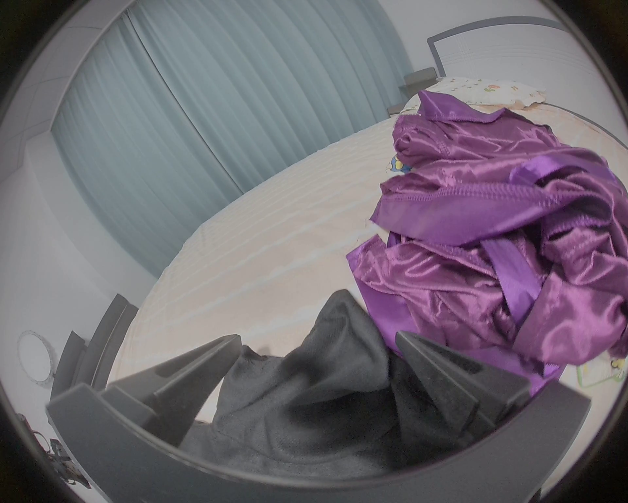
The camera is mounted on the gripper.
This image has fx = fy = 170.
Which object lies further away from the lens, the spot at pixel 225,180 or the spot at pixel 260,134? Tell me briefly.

Looks like the spot at pixel 225,180.

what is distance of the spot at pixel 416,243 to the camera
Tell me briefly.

The depth is 10.7 cm.

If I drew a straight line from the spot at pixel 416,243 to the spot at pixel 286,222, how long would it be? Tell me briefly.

~26.3 cm

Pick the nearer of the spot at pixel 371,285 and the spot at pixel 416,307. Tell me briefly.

Looks like the spot at pixel 416,307.

